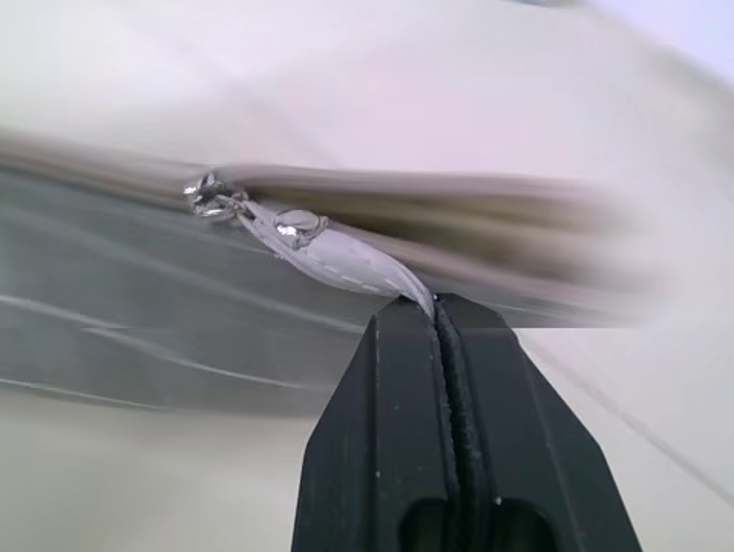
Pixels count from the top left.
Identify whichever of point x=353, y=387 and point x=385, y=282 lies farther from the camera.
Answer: point x=385, y=282
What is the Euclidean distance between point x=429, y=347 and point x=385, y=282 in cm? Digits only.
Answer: 2.1
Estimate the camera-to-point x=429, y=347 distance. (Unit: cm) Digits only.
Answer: 7.5
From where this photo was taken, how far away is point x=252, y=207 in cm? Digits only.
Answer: 10.7
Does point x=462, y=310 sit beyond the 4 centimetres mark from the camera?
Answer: yes
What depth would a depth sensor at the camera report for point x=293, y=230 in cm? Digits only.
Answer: 9.8
